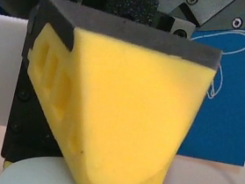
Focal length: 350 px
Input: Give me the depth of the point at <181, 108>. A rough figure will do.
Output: About 8 centimeters.
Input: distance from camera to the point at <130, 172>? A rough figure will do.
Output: Its depth is about 7 centimeters.
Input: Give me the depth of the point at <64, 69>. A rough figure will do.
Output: It's about 8 centimeters away.
